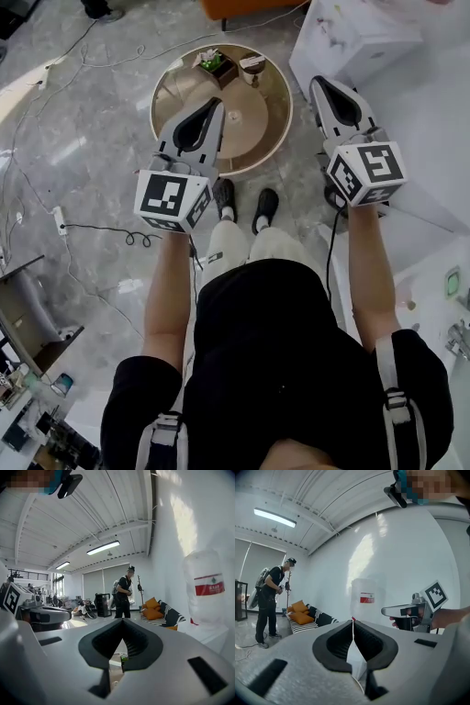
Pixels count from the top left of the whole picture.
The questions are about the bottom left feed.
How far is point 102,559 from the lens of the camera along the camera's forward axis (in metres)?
3.57

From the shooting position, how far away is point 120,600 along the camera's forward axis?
5.359 ft

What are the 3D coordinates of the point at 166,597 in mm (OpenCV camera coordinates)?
(1250, 266, 1534)

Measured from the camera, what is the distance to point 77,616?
10.222ft

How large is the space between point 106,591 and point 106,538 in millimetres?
2665

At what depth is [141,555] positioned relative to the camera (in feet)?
10.19

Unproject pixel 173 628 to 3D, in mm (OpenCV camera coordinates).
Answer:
(761, 583, 695)

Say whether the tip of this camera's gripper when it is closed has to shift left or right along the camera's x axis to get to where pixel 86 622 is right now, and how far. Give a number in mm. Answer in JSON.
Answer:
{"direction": "left", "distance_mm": 1233}

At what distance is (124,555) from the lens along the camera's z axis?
3.34m

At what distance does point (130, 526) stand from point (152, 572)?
219.1cm

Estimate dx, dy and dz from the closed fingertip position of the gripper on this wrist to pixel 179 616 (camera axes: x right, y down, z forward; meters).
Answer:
(0.937, 0.405, 0.668)

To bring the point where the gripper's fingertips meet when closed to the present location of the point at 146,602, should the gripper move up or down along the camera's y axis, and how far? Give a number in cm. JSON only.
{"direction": "down", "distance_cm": 50.6}

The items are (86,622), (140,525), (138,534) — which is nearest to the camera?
(140,525)

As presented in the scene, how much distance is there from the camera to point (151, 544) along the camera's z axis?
219.7 centimetres

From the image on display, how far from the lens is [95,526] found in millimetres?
1480

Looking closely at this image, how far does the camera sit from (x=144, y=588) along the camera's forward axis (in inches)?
120.03

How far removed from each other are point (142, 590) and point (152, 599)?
76.4cm

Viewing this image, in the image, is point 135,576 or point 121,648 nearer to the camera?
point 121,648

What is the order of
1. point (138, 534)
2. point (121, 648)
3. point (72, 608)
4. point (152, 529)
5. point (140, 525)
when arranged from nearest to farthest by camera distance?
point (121, 648), point (140, 525), point (152, 529), point (138, 534), point (72, 608)

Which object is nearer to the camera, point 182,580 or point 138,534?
point 182,580

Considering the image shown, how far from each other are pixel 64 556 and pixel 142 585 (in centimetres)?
356.6

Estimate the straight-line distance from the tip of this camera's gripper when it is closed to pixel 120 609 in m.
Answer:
1.64

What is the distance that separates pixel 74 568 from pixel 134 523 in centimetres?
440.1

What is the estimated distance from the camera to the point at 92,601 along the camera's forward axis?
420.9 centimetres

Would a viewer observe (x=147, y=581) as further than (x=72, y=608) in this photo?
No

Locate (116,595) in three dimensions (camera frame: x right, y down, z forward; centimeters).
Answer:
(-1.8, 19.4, 166.8)

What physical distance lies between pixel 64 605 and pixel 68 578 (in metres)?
2.01
